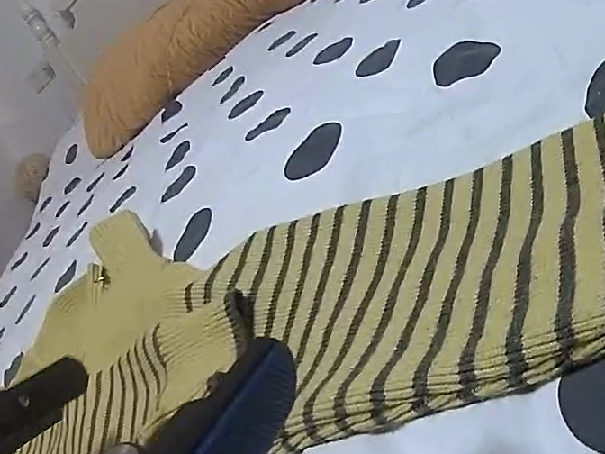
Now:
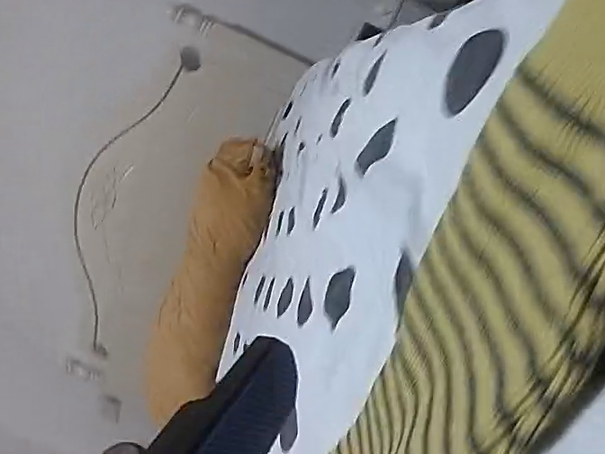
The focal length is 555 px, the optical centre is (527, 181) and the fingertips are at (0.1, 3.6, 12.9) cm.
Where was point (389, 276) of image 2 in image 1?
[584, 65]
